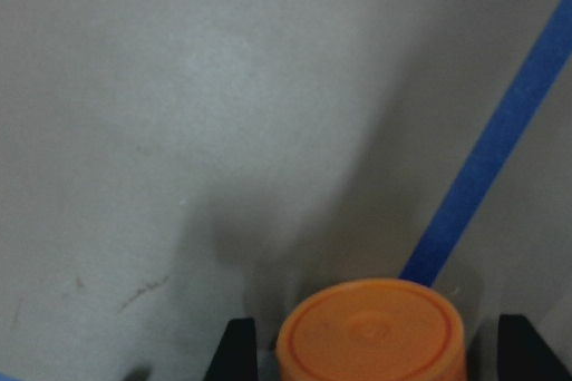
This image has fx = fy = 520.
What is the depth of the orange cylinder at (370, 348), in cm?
12.2
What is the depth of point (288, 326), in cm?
13.1
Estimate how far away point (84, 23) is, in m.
0.130
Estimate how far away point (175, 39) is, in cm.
13.1
